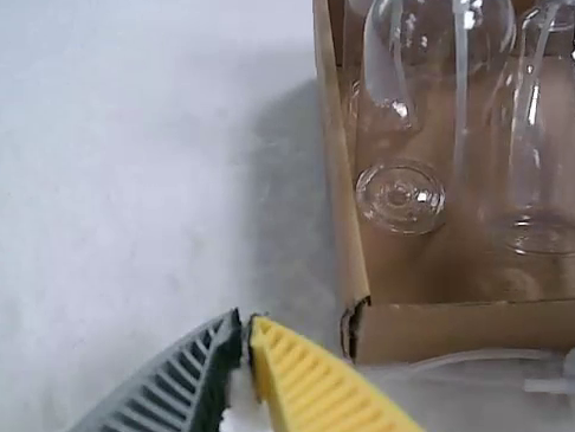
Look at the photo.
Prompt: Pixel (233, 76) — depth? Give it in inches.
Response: The z-distance from the camera to pixel (233, 76) is 11.5 inches.

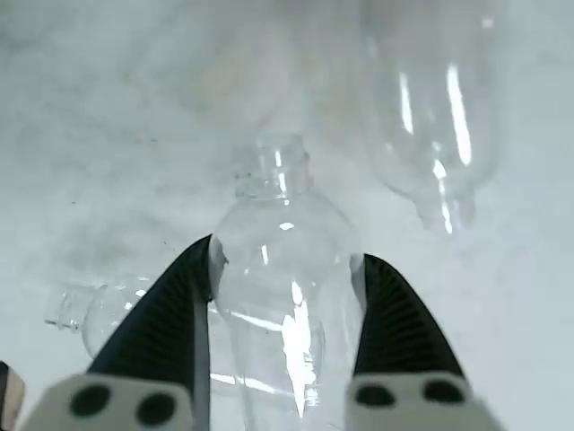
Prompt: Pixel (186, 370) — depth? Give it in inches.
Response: The z-distance from the camera to pixel (186, 370) is 3.4 inches.

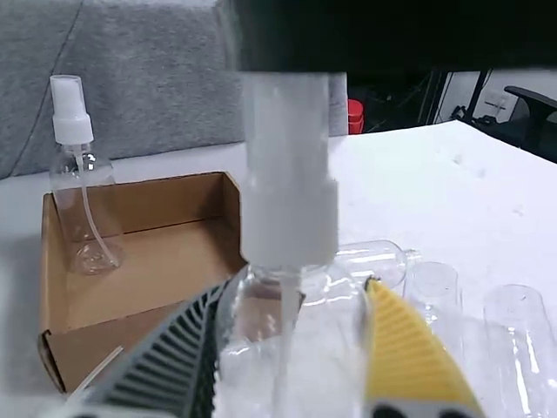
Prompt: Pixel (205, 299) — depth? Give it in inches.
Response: The z-distance from the camera to pixel (205, 299) is 4.1 inches.

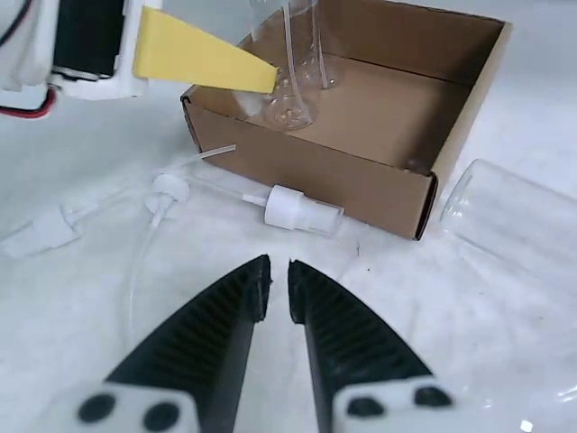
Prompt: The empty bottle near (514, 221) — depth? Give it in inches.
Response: The z-distance from the camera to the empty bottle near (514, 221) is 9.0 inches.

